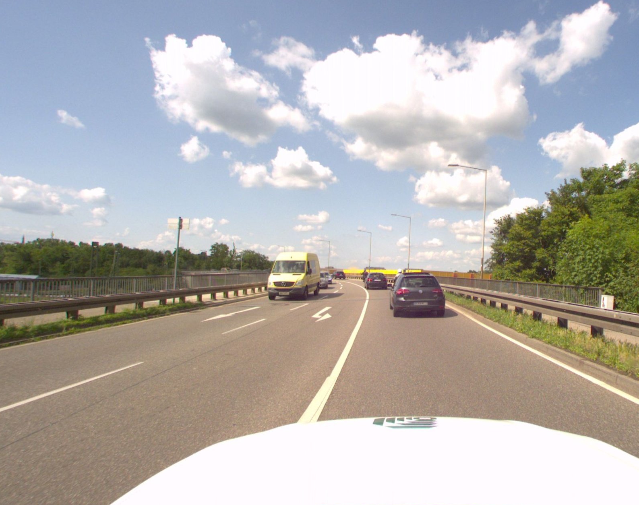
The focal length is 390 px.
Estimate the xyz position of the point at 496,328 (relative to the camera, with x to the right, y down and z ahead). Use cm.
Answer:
(454, 193, 926)

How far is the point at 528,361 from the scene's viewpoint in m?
5.83

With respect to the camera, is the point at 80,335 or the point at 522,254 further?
the point at 522,254

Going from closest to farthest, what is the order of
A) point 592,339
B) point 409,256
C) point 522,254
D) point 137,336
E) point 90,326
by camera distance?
point 592,339 → point 137,336 → point 90,326 → point 522,254 → point 409,256

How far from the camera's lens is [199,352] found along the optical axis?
26.1 feet

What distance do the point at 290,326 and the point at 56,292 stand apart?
29.0 ft

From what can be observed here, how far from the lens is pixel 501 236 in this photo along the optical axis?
24291mm

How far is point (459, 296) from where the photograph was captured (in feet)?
59.0

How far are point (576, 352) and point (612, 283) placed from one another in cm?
666

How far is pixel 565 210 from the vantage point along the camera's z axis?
19.4 metres

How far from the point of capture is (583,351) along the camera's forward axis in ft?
18.1

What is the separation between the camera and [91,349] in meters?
8.76

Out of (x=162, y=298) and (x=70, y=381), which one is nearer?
(x=70, y=381)

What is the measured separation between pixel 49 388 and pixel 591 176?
28.5 meters

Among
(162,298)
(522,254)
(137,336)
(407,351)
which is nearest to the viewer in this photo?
(407,351)

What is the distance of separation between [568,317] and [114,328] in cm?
1146

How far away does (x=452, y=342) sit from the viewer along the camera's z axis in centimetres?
779

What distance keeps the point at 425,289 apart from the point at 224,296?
13.6 metres

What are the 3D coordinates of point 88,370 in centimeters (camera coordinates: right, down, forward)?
(-348, 184, 690)

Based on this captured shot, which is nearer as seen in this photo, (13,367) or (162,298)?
(13,367)

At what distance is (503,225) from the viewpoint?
25.3 metres

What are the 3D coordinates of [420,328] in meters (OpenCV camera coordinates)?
(2.70, 1.97, 9.94)

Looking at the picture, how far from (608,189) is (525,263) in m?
6.90
